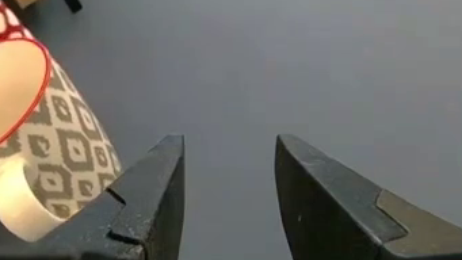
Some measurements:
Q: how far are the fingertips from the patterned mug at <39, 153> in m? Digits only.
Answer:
0.122
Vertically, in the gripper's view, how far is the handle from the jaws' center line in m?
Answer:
down 0.050
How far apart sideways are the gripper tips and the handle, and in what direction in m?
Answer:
left 0.091
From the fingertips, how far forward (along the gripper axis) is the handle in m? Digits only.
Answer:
0.063
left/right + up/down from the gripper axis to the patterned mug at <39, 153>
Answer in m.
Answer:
left 0.083, down 0.041
